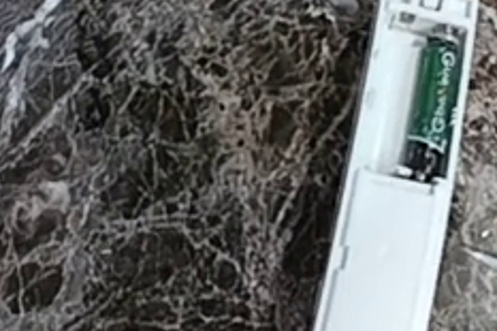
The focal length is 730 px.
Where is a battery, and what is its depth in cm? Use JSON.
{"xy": [442, 58], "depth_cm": 20.4}
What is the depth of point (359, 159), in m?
0.196
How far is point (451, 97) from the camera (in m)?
0.202
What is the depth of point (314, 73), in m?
0.225
